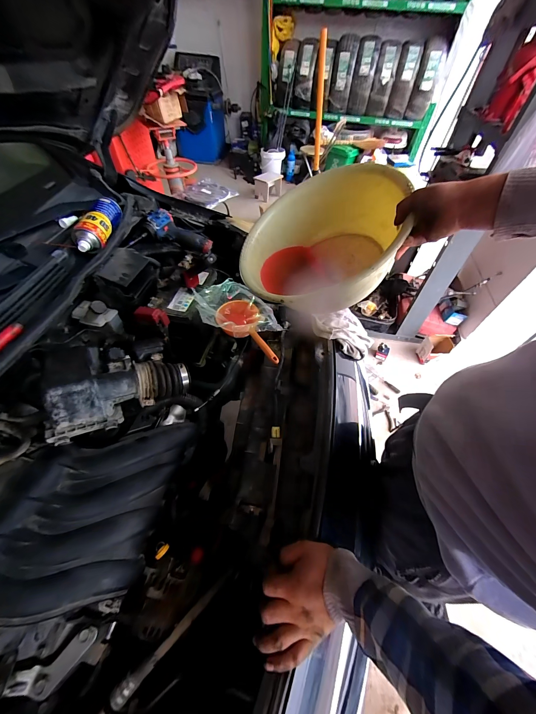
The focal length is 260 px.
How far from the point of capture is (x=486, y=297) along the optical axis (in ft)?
4.936

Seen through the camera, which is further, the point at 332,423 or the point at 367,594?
the point at 332,423

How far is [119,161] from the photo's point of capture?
1.773 m

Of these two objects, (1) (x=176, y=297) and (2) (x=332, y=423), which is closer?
(2) (x=332, y=423)

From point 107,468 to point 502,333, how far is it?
1.847 m

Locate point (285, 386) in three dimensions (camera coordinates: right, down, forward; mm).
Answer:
(44, 75, 665)

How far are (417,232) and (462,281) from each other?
1387 mm

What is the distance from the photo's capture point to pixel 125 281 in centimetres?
69.0

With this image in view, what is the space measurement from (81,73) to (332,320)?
75.2 centimetres

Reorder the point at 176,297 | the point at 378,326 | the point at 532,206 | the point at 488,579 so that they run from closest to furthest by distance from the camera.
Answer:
the point at 488,579
the point at 532,206
the point at 176,297
the point at 378,326

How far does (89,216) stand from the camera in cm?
62.1

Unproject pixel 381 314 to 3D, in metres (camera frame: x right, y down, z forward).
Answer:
(0.733, -0.278, 1.689)

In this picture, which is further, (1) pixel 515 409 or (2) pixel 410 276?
(2) pixel 410 276

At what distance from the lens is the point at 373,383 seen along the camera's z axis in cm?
153.4

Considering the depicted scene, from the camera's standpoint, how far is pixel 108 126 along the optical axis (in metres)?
0.716

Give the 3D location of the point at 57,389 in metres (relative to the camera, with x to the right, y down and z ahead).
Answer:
(-0.336, 0.052, 0.416)

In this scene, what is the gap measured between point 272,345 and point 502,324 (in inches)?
56.06

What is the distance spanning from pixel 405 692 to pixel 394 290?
177.1cm

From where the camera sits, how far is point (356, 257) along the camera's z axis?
637 mm

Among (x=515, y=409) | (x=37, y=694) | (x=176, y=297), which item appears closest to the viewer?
(x=515, y=409)

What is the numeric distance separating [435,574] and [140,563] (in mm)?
475

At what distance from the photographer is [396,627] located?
0.919 ft

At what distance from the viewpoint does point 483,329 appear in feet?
4.784
